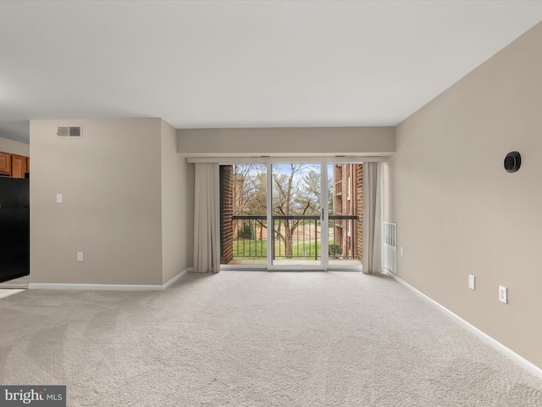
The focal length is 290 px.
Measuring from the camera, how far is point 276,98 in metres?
3.24

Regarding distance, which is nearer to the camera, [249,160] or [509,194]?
[509,194]

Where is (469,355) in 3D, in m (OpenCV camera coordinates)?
(1.51, 1.16, 2.23)

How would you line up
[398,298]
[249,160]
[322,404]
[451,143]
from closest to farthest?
[322,404] < [451,143] < [398,298] < [249,160]

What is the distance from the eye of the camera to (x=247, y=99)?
10.7 ft

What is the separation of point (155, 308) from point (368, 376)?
7.67 feet

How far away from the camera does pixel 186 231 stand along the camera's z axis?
501cm

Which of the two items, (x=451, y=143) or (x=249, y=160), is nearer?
(x=451, y=143)

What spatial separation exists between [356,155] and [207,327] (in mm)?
3436

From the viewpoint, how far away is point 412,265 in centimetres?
388

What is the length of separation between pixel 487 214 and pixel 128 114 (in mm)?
4105

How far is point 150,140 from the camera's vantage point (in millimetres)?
3955

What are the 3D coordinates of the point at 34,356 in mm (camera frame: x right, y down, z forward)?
(-1787, 1154, 2215)

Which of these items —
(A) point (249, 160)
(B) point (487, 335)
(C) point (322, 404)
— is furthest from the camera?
(A) point (249, 160)

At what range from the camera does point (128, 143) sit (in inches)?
156

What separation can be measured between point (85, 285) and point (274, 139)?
3.37 meters

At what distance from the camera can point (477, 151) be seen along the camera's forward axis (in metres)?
2.56

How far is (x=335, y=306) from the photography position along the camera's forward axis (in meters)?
3.33

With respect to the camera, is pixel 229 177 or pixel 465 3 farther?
pixel 229 177

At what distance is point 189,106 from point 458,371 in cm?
357

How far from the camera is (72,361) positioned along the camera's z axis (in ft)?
7.03

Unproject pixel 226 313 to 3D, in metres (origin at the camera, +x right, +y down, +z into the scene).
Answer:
(-0.47, 1.17, 3.12)

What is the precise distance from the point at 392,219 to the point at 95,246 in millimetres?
4335
